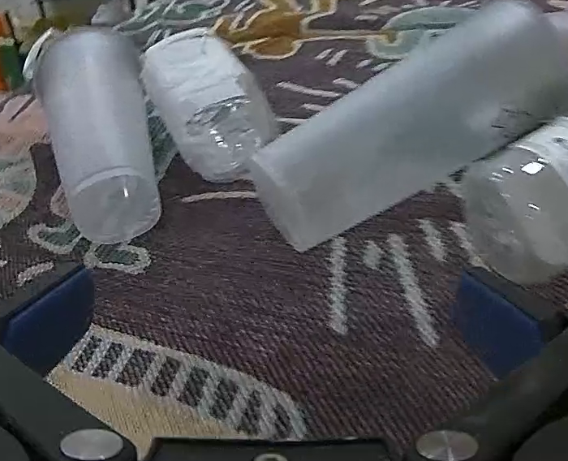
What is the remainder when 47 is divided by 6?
The remainder is 5.

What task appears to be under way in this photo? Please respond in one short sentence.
An open gripper appears to be approaching some containers, possibly to pick one up.

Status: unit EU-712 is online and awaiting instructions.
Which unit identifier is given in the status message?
Unit EU-712

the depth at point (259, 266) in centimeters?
about 31.3 cm

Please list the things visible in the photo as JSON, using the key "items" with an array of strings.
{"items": ["translucent cylindrical container on the left", "clear bottle with a white wrapper", "translucent cylindrical container lying diagonally", "clear bottle-like container at the right edge", "dark patterned fabric", "gripper jaws with blue pads"]}

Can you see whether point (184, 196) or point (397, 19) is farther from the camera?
point (397, 19)

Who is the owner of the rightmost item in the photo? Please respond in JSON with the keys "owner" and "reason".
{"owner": null, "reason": "The photo does not show who owns the item, so this cannot be determined."}

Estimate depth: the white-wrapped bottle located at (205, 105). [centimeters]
about 33.6 cm

